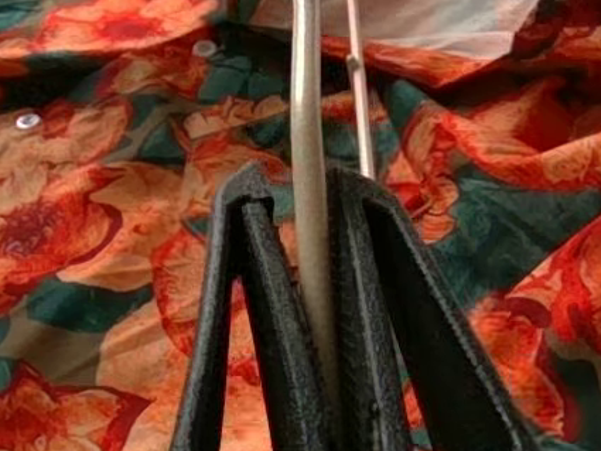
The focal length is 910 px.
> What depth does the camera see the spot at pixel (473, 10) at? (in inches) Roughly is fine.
Approximately 19 inches.
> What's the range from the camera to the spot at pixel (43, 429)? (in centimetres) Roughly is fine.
I'd say 34 centimetres.
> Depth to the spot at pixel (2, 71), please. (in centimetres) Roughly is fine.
Maybe 48 centimetres.
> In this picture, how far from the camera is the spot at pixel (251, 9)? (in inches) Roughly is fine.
Somewhere near 19 inches.
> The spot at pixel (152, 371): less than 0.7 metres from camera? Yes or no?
Yes.
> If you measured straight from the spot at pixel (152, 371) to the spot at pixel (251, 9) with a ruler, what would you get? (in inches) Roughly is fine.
It's about 9 inches.
